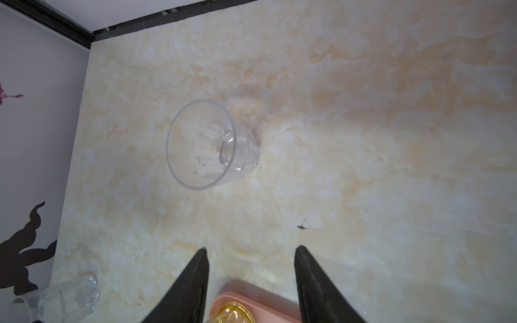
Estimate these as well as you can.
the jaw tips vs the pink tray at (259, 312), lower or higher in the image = higher
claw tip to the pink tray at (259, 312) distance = 18.3 centimeters
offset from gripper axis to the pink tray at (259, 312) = right by 1.2 centimeters, then down by 17.5 centimeters
